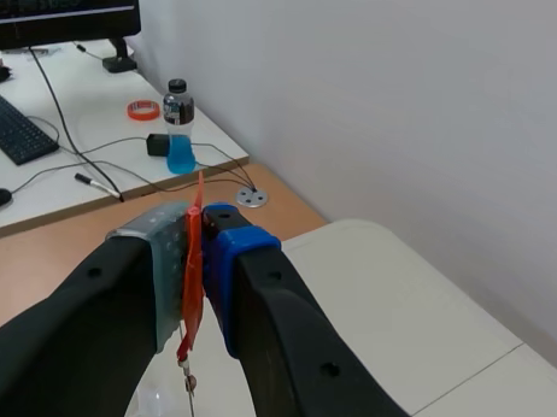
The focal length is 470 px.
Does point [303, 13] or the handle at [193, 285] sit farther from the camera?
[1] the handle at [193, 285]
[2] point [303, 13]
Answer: 2
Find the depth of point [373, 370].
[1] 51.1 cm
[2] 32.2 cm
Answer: 1
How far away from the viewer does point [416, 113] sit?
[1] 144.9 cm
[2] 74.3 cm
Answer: 2
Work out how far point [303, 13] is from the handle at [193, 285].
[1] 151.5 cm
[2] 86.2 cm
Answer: 2
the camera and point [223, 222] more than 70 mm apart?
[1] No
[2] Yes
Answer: 2
